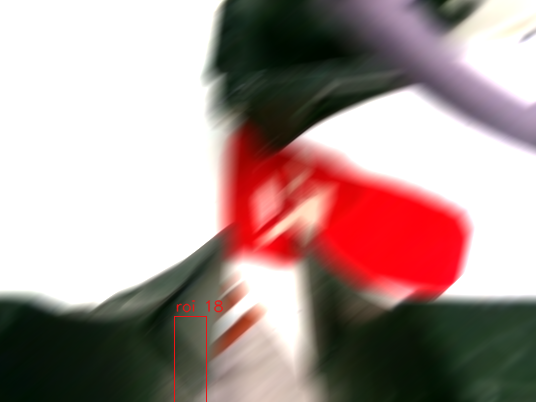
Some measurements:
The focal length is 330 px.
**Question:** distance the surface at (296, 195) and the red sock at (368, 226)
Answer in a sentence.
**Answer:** My estimate is 66 mm.

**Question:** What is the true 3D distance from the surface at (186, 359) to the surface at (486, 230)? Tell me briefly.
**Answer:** Looks like 317 mm.

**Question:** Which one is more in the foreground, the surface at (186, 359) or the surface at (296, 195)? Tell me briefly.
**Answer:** the surface at (186, 359)

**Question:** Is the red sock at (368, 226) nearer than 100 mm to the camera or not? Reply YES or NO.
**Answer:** NO.

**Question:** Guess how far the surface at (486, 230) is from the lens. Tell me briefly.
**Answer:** Maybe 307 mm.

